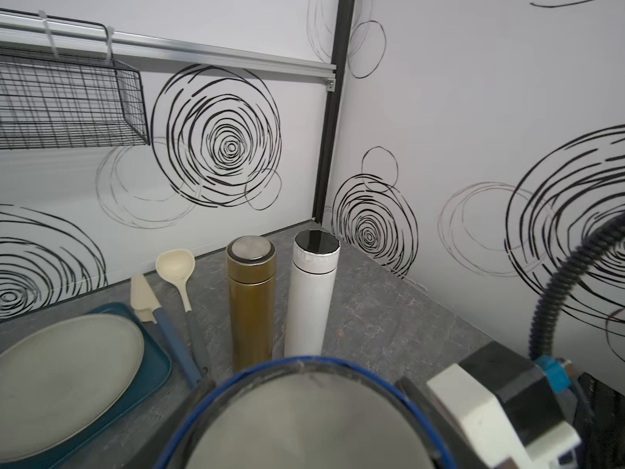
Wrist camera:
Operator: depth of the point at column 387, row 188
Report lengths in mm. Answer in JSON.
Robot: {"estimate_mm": 718}
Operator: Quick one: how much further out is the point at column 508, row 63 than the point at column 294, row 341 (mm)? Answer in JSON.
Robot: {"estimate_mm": 68}
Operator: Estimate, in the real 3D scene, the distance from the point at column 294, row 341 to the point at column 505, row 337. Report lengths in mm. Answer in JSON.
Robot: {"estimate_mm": 494}
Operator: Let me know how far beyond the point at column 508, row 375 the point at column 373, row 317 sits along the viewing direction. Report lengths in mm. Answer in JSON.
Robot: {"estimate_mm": 433}
